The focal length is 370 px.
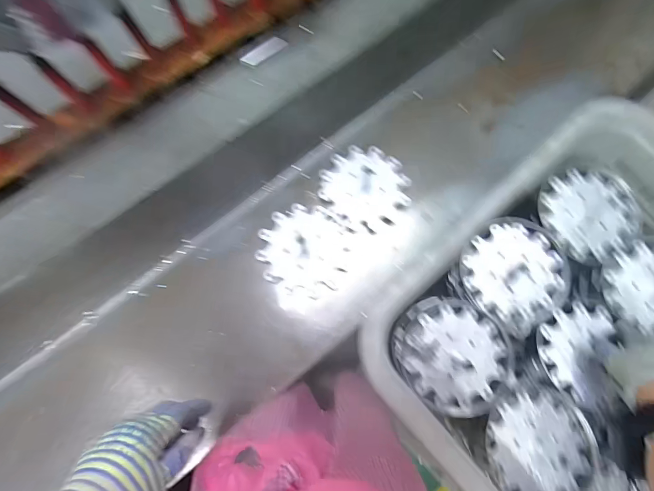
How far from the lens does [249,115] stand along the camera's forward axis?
1.639 ft

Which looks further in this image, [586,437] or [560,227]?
[560,227]

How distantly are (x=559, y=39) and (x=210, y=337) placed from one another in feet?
3.324

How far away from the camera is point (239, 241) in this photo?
0.627 metres

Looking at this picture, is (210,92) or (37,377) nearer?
(210,92)

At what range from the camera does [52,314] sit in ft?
1.906

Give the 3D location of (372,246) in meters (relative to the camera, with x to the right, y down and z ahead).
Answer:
(0.083, 0.001, 0.644)

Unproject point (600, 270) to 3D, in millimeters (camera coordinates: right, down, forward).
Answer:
(470, 44, 585)

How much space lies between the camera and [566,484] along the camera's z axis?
1.627ft

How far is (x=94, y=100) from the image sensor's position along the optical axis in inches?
19.14

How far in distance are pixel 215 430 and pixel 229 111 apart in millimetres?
462

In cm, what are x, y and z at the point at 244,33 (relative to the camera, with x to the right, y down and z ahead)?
(-10.9, -28.8, 51.2)

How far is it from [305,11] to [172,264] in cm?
43.9

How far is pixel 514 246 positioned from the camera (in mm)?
578

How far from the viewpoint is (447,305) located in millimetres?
550

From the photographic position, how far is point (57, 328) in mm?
610

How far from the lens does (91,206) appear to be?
0.485 meters

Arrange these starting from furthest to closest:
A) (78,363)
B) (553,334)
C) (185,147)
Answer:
(78,363) → (553,334) → (185,147)

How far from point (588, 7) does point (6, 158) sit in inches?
44.28

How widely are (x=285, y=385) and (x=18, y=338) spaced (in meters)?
0.389

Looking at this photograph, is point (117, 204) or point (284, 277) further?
point (284, 277)

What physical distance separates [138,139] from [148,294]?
0.257 meters

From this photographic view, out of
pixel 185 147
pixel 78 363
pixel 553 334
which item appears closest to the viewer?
pixel 185 147
